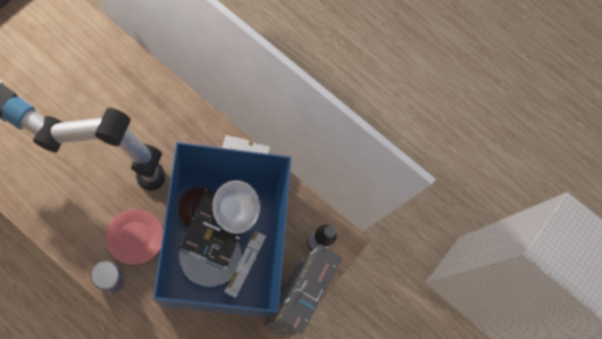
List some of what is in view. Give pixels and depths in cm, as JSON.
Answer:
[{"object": "plate", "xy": [134, 237], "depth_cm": 142.0}, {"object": "can", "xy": [107, 277], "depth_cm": 127.1}, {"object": "book", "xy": [209, 236], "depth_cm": 132.4}]

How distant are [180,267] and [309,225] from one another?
1.304 feet

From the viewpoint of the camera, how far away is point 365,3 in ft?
9.307

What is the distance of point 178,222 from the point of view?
1.460 m

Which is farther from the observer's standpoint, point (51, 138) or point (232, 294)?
point (232, 294)

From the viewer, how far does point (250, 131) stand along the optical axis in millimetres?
2005

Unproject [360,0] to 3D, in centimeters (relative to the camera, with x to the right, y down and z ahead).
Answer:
(29.8, -86.8, 283.8)

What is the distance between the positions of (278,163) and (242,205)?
14.9 cm

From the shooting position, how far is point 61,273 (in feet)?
6.870

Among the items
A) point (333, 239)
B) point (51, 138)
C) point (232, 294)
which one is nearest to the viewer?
point (51, 138)

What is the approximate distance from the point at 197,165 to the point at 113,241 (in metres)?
0.318

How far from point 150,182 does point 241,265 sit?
0.361 m

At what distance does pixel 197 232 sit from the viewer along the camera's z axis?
1.317 metres

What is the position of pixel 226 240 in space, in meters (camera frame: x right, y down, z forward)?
(-0.195, 0.186, 1.334)

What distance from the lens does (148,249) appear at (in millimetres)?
1412

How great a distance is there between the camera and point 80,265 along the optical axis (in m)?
1.369

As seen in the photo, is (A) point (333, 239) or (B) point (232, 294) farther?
(A) point (333, 239)

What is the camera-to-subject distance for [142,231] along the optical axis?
1.430 m
